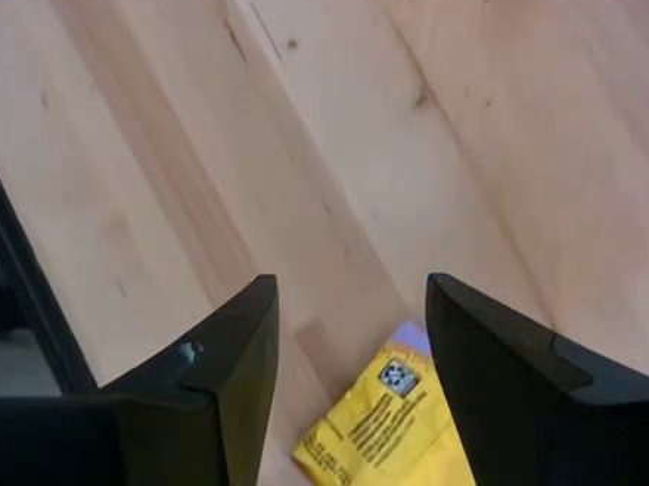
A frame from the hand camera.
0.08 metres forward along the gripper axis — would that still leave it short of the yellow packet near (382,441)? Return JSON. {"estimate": false}
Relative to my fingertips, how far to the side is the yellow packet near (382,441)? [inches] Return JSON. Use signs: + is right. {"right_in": 0.4}
